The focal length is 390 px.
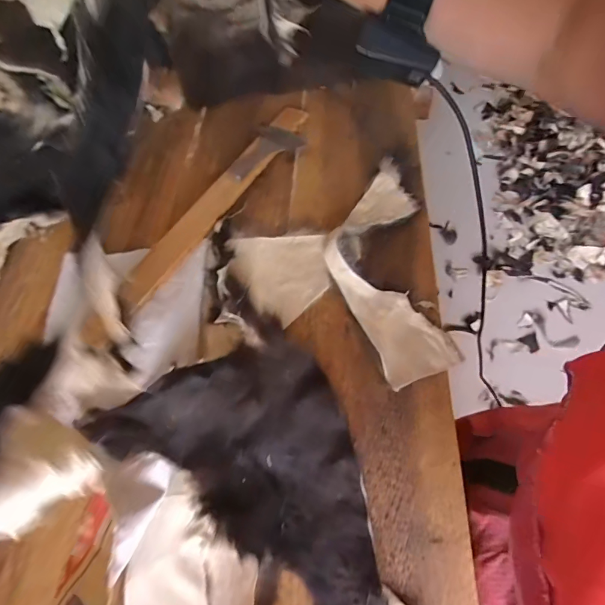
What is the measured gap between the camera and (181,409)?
395 mm

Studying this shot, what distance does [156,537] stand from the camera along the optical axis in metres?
0.38

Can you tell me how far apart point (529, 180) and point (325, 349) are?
1.52 meters

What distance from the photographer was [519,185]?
1582mm

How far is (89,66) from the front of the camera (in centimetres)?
32.0

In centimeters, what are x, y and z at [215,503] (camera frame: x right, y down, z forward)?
(-8.4, 19.6, 37.7)

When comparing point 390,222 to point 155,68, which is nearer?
point 390,222

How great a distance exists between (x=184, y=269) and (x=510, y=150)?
1.67 metres

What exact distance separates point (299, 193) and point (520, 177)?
1.39m

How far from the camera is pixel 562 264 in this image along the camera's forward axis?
4.659ft

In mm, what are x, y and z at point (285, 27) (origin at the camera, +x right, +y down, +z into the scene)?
(-19, -323, 454)

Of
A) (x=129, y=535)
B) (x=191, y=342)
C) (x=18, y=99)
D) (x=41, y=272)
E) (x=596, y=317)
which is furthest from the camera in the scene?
(x=596, y=317)

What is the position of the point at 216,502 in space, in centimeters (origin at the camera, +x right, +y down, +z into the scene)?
(-8.3, 19.5, 37.7)

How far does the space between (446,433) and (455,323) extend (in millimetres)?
1072

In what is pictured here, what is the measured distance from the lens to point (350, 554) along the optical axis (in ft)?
1.18

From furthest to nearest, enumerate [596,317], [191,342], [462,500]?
[596,317]
[191,342]
[462,500]

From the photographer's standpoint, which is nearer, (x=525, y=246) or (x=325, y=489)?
(x=325, y=489)

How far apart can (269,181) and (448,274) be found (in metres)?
1.04

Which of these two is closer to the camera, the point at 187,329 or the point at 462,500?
the point at 462,500

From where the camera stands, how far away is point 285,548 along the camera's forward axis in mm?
364

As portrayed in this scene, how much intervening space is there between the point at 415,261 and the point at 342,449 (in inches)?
10.44

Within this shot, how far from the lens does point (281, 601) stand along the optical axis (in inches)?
13.95

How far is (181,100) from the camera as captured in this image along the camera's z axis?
2.203 feet
